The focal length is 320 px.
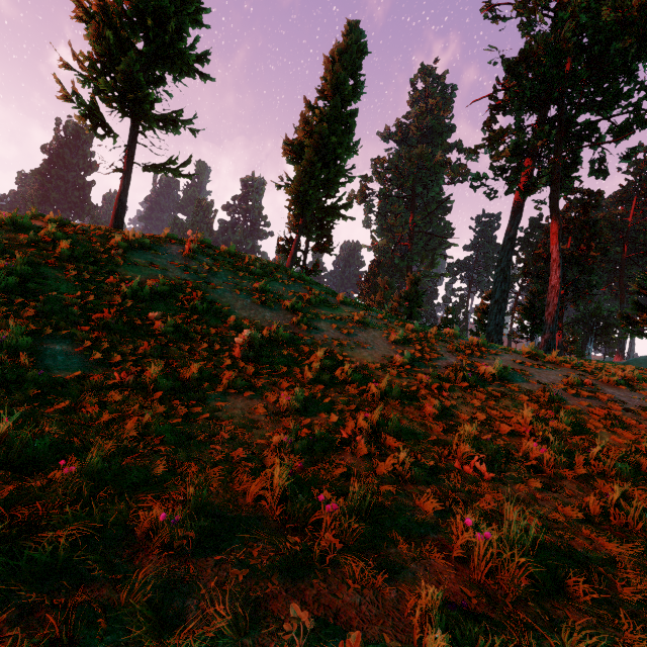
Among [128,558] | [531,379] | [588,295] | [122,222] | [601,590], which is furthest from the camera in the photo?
[588,295]

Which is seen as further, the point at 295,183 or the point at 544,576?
the point at 295,183

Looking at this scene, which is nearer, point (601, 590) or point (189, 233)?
point (601, 590)

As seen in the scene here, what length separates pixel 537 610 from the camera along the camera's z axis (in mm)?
1724

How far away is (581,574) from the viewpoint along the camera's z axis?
2.15 meters

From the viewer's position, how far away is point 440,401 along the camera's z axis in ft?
21.3

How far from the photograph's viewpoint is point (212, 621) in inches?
59.2

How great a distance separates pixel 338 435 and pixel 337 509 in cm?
216

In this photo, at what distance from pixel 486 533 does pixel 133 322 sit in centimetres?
747

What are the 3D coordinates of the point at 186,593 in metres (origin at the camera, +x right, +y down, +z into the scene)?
(-0.69, 1.36, 1.63)

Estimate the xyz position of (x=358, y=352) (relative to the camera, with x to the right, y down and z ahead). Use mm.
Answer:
(973, 804, 9023)

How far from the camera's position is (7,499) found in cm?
198

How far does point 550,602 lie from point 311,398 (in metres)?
4.24

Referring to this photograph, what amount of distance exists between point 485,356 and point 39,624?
1138cm

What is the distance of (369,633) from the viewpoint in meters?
1.58

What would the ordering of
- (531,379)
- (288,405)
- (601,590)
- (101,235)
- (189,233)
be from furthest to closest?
(189,233) > (101,235) > (531,379) > (288,405) > (601,590)

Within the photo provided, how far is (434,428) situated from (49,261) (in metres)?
9.58

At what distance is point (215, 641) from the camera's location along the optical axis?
1.36m

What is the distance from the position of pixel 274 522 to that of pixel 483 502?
6.82 ft

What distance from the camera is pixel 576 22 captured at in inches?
789

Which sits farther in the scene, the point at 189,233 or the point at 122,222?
the point at 122,222

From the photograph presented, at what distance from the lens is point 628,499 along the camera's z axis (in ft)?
12.0

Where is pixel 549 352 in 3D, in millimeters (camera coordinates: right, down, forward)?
(14471, 1845, 20719)
